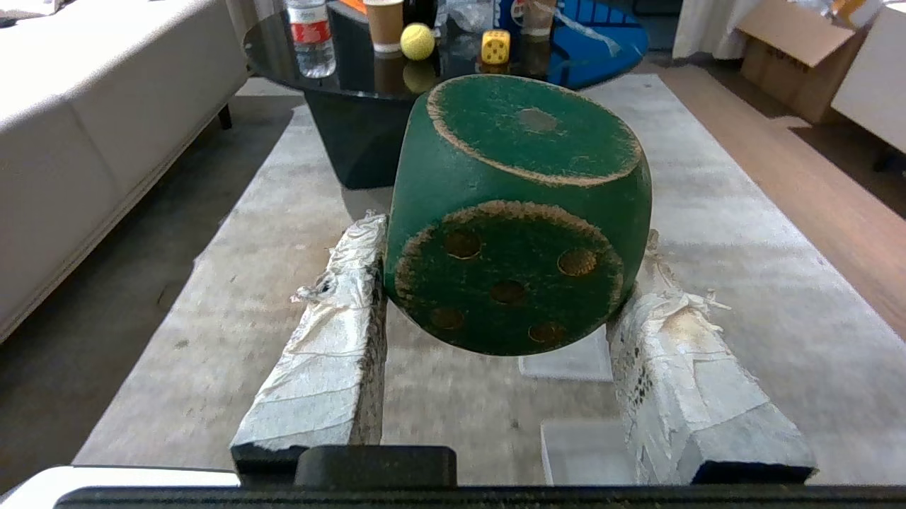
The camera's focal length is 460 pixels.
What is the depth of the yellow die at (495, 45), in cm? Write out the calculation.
True size: about 6.2 cm
Endpoints: (495, 30), (495, 64)
Size in the image = 64 - 30 = 34 px
Distance from the camera = focal length * true size / size in the image = 460 * 6.2 / 34 = 83.9 cm
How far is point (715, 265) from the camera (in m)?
1.083
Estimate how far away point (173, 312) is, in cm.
98.4
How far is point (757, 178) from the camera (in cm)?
138.3
